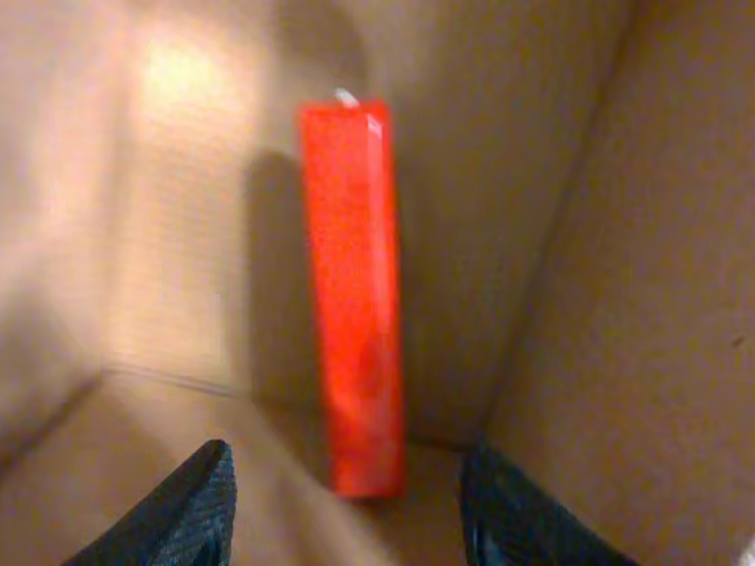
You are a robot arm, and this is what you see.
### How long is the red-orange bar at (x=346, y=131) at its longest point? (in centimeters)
10.2

